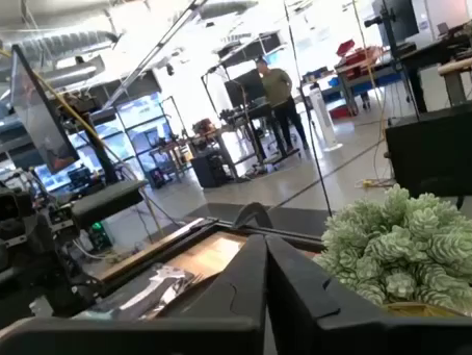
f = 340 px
Figure out if the end effector must move up or down in its own image frame to point at the small green plant at pixel (408, 254).
Answer: Down.
Report the depth value at the small green plant at pixel (408, 254).
Answer: 26.5 cm.
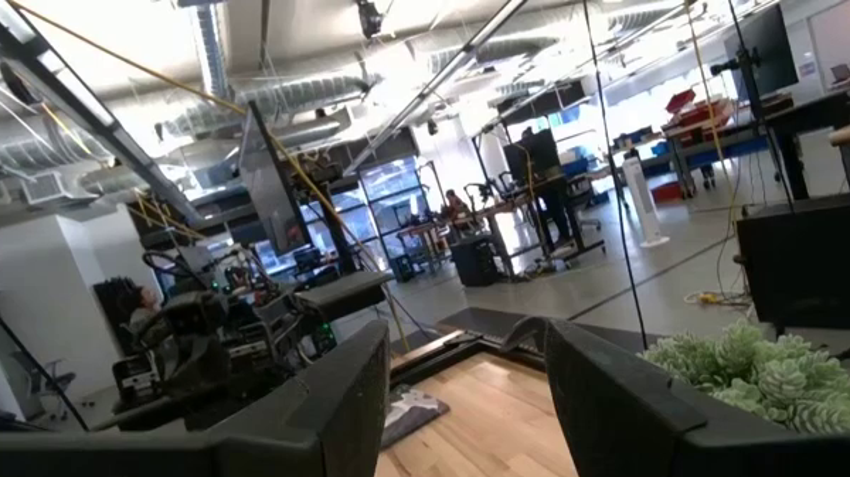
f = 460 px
Figure out if the end effector must move up or down in its own image frame to point at the small green plant.
Answer: Down.
Report the depth value at the small green plant.
Answer: 25.4 cm.
